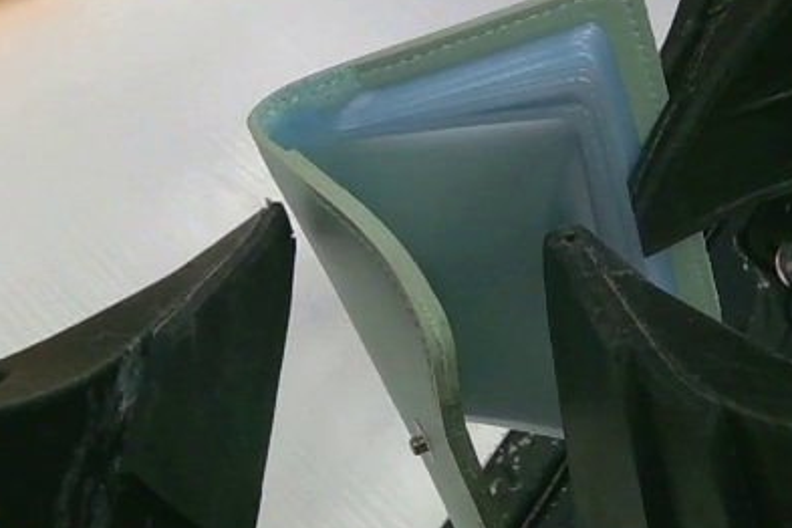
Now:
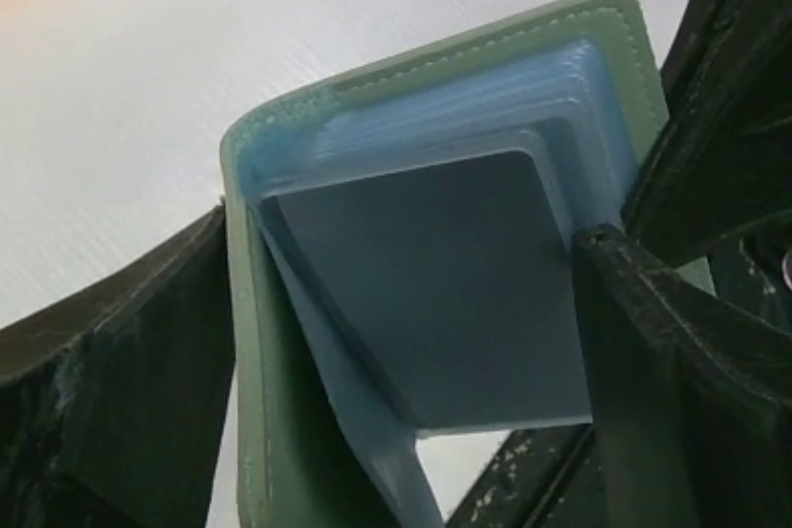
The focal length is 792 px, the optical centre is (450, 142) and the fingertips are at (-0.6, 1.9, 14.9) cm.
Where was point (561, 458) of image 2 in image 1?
[563, 450]
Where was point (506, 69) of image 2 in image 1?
[519, 50]
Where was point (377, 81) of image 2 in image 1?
[397, 63]
